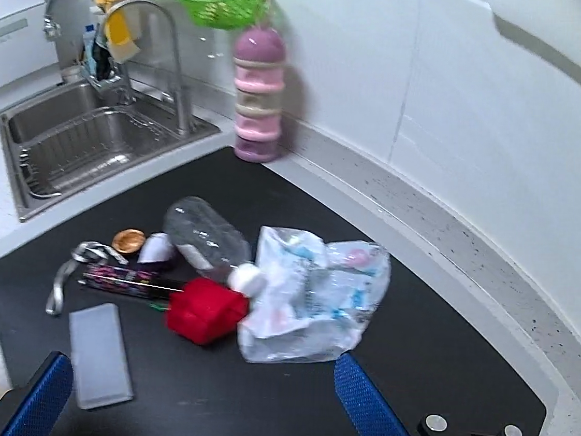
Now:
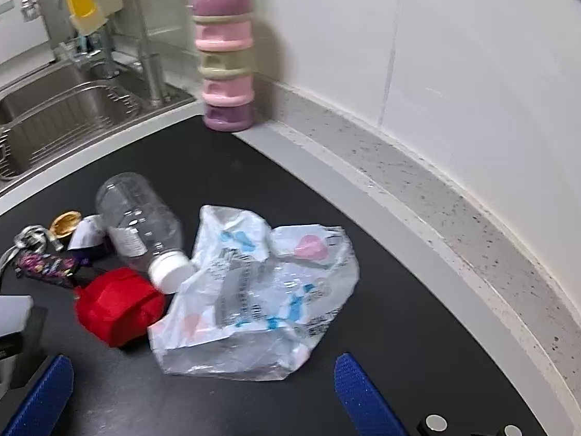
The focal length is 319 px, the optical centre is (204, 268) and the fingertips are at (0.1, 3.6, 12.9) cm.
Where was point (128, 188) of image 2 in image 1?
[194, 211]
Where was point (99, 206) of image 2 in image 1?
[169, 225]
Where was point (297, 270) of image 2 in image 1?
[346, 275]
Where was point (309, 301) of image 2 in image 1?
[368, 293]
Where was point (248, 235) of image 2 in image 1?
[310, 249]
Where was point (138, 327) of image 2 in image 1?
[228, 325]
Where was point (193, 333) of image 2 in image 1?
[280, 324]
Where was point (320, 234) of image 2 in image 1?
[365, 247]
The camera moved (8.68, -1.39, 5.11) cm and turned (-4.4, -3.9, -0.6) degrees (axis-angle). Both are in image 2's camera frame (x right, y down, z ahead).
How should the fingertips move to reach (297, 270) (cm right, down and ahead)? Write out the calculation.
Same point in image 1: (346, 275)
Lens distortion: too large to triangulate
Depth by eye ≈ 21.8 cm
Right of the camera ≈ 6.5 cm
Down from the camera ≈ 0.2 cm
Offset = (right, down, depth) − fingertips = (6.5, 0.2, 21.8) − (0.1, 3.6, 12.9) = (6.4, -3.4, 8.9) cm
Between the fingers? no
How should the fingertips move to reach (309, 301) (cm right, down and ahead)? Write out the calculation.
Same point in image 1: (368, 293)
Lens distortion: too large to triangulate
Depth by eye ≈ 17.4 cm
Right of the camera ≈ 6.0 cm
Down from the camera ≈ 1.9 cm
Offset = (right, down, depth) − fingertips = (6.0, 1.9, 17.4) − (0.1, 3.6, 12.9) = (5.9, -1.7, 4.5) cm
Between the fingers? no
